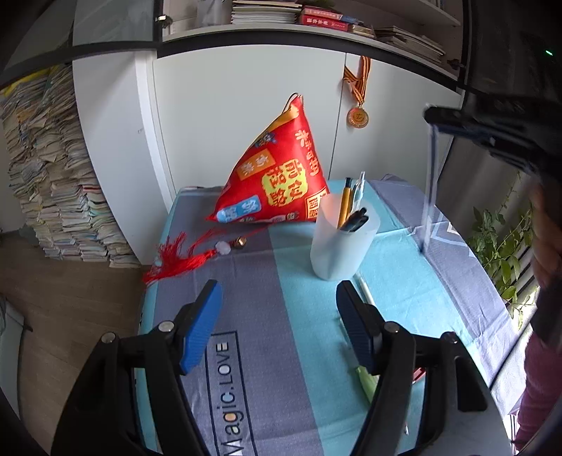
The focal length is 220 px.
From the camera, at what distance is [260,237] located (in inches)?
12.93

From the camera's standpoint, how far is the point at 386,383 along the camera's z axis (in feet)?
0.153

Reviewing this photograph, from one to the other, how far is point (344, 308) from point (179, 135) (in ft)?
2.036

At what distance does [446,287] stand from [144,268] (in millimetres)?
1036

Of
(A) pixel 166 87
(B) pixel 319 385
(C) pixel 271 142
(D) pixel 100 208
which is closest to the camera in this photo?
(B) pixel 319 385

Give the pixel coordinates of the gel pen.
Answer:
[430,189]

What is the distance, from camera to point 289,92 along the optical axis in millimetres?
494

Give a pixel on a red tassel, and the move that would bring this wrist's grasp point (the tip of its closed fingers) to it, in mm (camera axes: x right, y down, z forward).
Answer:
(175, 254), offset (-157, 3, 160)

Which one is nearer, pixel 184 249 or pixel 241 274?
pixel 241 274

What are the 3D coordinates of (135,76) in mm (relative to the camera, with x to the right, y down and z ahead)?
(-356, -370, 331)

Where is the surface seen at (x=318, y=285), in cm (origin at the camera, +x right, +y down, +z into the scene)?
(4.8, 7.4, 27.2)

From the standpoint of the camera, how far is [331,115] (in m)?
0.553

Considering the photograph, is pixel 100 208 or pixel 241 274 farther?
pixel 100 208

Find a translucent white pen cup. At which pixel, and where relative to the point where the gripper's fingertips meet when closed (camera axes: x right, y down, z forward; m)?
(342, 238), offset (0.063, -0.025, 0.089)

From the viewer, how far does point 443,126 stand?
12.7 centimetres

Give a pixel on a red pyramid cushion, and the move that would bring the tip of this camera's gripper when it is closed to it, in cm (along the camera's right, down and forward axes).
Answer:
(277,182), offset (-0.6, -9.4, 14.2)

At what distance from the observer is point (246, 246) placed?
1.030 feet

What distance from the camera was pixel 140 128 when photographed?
430mm

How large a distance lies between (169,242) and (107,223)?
2.294 feet

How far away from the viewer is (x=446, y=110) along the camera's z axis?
0.383 ft

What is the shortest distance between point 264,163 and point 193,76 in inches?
15.90

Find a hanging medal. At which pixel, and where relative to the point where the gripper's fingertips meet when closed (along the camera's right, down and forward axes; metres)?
(358,115), offset (0.225, -0.368, 0.414)
